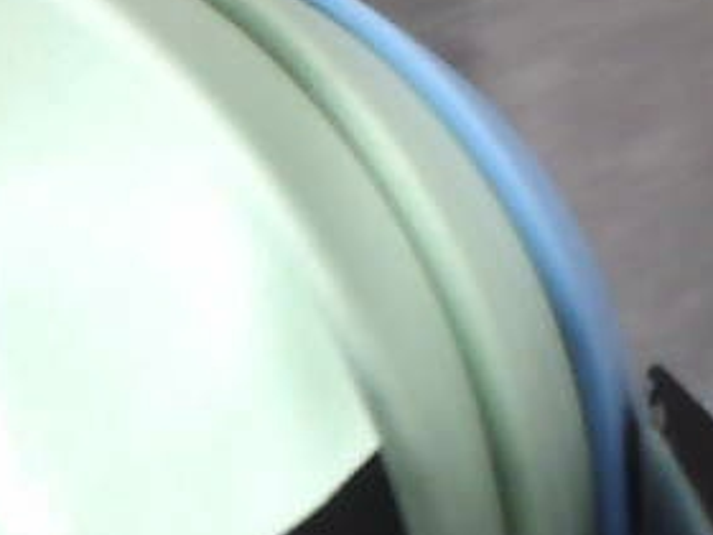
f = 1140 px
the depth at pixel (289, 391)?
Roughly 17.1 cm.
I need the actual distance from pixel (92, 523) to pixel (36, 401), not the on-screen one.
Just about 2.0 cm.
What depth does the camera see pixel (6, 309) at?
The camera is 18.1 cm from pixel (6, 309).
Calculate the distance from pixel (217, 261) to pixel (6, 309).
Estimated: 3.4 cm.
